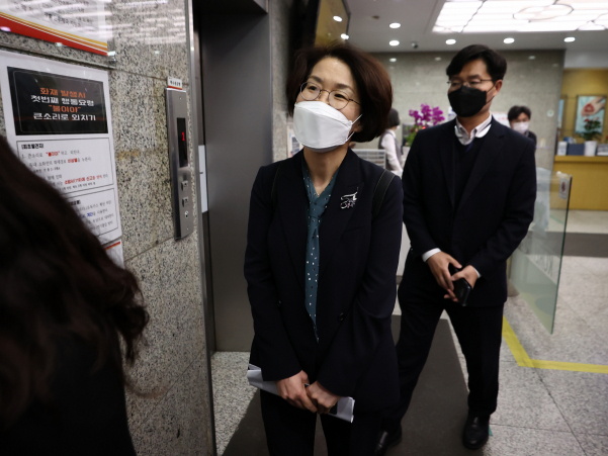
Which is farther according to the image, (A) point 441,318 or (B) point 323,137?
(A) point 441,318

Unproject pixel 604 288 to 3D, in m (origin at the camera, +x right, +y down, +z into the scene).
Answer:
(2.98, 0.60, 4.29)

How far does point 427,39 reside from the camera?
765 centimetres

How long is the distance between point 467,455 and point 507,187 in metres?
1.25

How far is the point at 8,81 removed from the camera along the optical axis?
871 millimetres

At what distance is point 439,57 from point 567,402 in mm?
7852

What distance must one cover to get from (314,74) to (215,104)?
5.05 ft

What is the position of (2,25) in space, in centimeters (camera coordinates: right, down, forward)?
(-58, -39, 84)

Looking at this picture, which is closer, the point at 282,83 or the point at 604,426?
the point at 604,426

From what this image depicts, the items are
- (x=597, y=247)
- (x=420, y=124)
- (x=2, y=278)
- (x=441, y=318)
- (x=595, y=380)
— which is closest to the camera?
(x=2, y=278)

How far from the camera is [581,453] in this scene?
2.05m

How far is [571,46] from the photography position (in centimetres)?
829

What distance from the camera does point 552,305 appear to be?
9.81 feet

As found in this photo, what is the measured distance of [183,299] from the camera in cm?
163

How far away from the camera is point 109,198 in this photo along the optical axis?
118 cm

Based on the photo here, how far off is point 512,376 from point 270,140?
2121mm

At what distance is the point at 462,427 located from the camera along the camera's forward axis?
2199mm

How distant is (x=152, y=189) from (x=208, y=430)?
1123 mm

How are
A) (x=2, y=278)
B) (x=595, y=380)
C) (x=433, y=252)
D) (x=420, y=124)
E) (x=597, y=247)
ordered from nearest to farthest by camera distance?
(x=2, y=278) < (x=433, y=252) < (x=595, y=380) < (x=420, y=124) < (x=597, y=247)

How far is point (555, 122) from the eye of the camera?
862 cm

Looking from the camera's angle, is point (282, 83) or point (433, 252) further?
point (282, 83)

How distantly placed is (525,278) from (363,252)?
2983 mm

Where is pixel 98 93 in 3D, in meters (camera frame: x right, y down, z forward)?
(-0.53, -0.35, 1.13)
